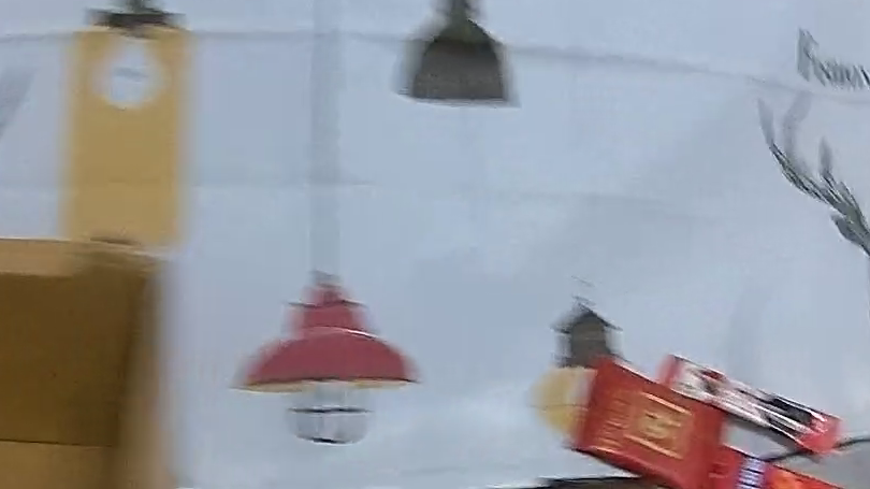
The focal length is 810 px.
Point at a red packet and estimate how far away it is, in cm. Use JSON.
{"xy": [637, 425], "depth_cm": 37.9}
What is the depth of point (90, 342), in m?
0.252
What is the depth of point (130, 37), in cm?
32.9
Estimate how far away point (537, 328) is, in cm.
38.8
